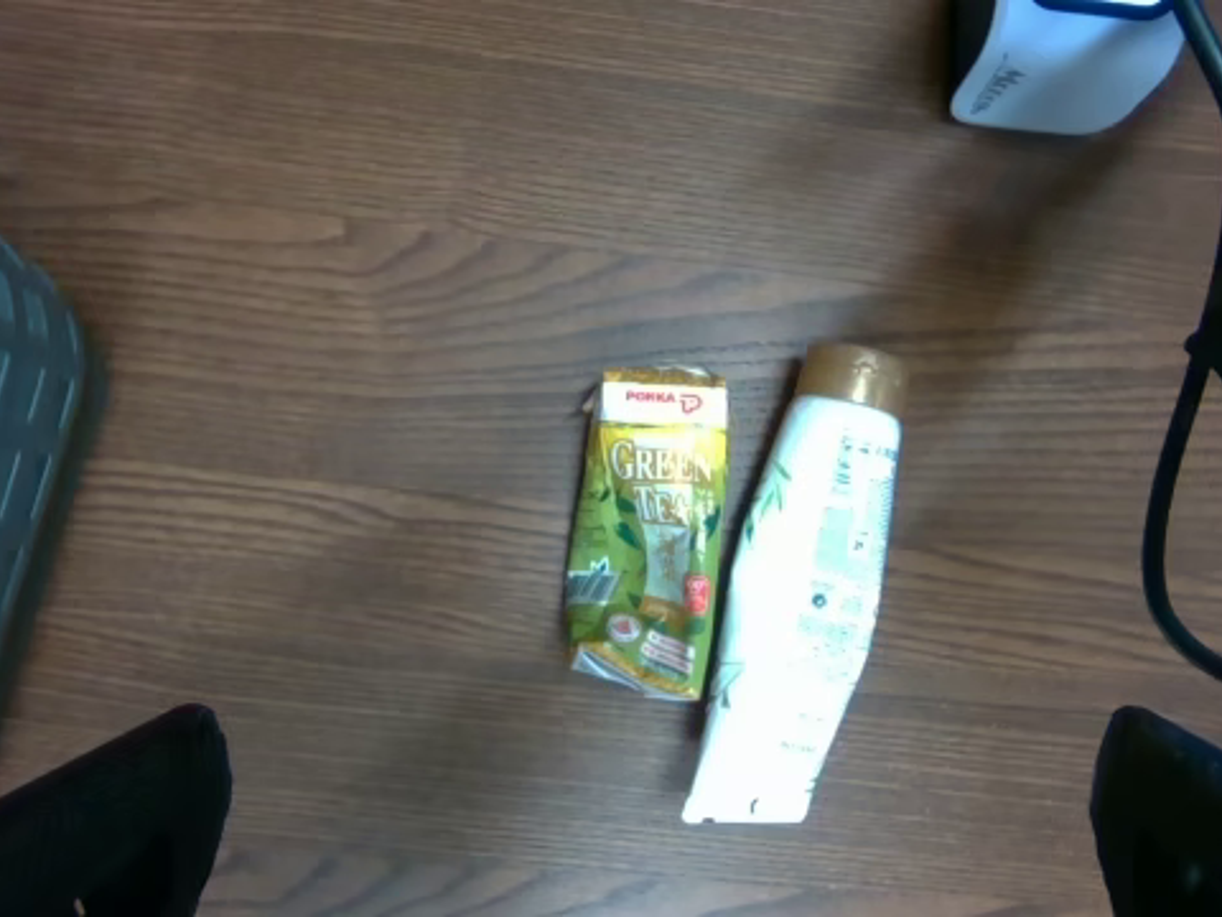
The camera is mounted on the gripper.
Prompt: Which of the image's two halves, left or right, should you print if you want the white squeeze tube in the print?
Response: Right

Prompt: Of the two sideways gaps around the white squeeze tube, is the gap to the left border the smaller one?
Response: No

